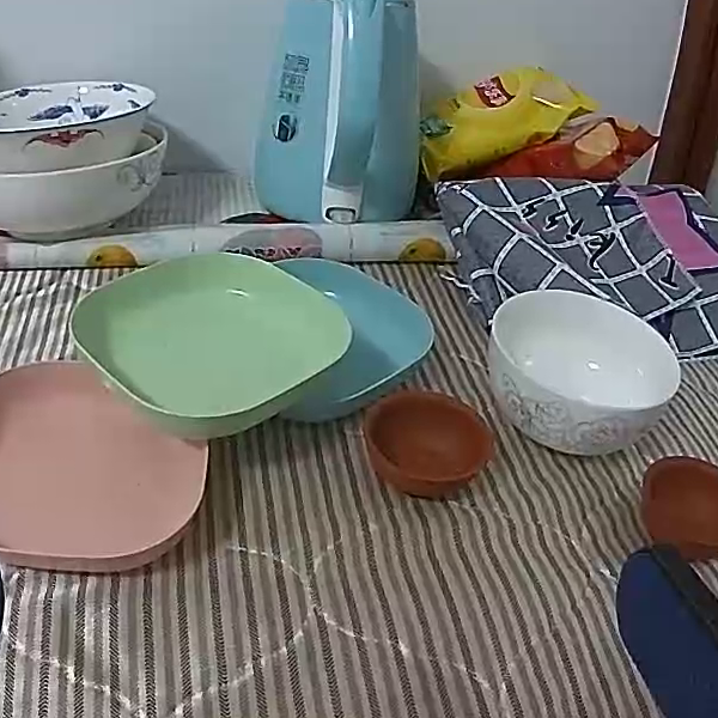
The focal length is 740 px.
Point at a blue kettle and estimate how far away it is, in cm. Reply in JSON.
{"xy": [340, 103], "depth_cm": 51.2}
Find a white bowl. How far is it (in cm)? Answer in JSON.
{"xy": [579, 357], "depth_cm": 46.6}
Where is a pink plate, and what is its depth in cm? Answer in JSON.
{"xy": [55, 476], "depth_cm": 38.0}
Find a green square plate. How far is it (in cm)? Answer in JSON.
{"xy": [207, 341], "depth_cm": 43.9}
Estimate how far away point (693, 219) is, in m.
0.584
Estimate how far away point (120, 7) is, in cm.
62.5
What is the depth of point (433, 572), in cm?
35.4
